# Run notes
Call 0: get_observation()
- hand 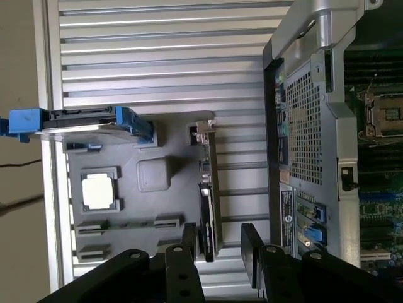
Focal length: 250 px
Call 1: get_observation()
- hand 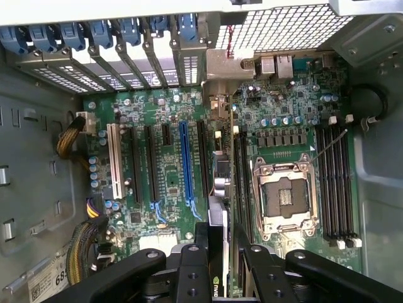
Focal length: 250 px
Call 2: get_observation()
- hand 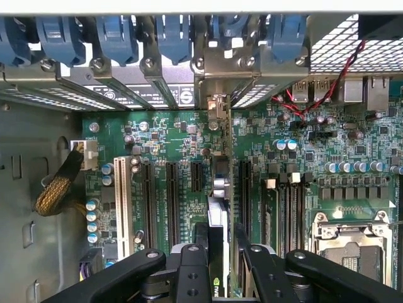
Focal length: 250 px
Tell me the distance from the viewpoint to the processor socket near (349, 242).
Approx. 216mm.
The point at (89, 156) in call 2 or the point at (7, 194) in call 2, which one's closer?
The point at (7, 194) in call 2.
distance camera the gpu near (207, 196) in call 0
Approx. 292mm.
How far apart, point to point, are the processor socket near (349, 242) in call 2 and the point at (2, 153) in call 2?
Approx. 263mm.
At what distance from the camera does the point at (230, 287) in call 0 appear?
Approx. 375mm.
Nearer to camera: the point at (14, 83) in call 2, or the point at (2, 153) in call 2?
The point at (14, 83) in call 2.
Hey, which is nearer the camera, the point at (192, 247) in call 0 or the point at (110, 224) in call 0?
The point at (192, 247) in call 0.
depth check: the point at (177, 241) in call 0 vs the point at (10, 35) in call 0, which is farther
The point at (10, 35) in call 0.
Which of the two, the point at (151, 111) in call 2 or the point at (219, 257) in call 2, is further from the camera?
The point at (151, 111) in call 2.
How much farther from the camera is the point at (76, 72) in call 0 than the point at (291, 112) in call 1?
69mm.
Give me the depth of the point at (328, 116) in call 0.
Approx. 209mm.
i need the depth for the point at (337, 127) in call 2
Approx. 212mm.
